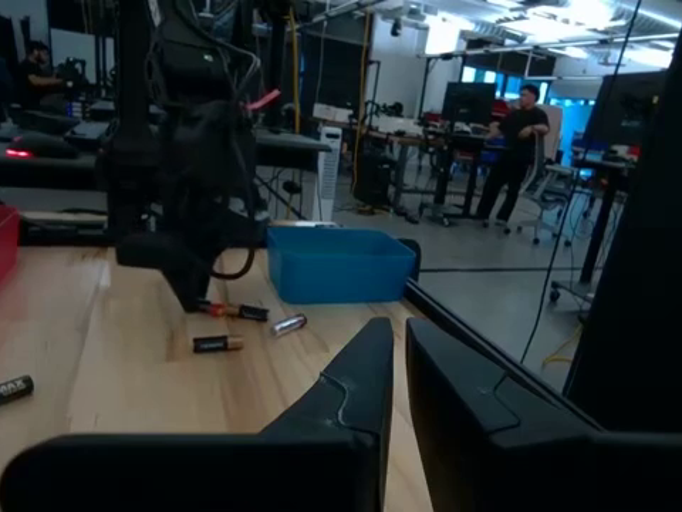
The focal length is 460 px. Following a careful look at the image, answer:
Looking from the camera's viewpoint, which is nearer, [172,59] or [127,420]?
[127,420]

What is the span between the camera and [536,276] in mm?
3561

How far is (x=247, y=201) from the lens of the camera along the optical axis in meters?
0.458

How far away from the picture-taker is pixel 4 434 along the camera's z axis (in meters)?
0.318

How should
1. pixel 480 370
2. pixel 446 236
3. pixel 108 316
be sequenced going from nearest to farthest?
pixel 480 370 < pixel 108 316 < pixel 446 236

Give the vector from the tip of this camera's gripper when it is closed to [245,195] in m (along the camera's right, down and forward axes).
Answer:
(-0.106, -0.078, 0.341)

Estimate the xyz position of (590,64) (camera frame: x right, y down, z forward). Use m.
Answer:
(2.836, -2.173, 5.146)

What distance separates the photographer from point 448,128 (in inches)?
186.82

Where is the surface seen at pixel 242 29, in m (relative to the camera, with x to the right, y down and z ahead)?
(-0.203, -0.467, 0.951)

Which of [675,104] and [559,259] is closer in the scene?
[675,104]

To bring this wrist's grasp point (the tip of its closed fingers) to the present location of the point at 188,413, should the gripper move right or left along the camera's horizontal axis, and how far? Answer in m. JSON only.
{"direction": "left", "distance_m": 0.133}

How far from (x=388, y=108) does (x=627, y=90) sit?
2823 millimetres

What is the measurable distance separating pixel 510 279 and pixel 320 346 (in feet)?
10.490

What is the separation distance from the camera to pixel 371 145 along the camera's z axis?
5308 mm

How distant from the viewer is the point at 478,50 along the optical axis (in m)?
5.104

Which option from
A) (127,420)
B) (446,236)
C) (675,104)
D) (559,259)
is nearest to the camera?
(127,420)

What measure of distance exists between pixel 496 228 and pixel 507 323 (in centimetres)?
254.8

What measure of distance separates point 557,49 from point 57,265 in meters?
5.751

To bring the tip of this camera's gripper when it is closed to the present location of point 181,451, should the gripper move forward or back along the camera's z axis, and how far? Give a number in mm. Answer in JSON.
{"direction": "back", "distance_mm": 75}

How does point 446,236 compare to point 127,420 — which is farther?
point 446,236

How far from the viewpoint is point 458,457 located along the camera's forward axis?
73mm

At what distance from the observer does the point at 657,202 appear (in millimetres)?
1353

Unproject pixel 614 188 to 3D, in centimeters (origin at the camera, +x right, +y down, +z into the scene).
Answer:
(179.0, -44.1, 295.6)

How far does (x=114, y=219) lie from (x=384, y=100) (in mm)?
5087

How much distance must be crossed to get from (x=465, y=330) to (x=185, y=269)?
316mm

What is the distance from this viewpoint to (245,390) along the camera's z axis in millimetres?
400

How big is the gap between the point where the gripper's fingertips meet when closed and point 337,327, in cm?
43.1
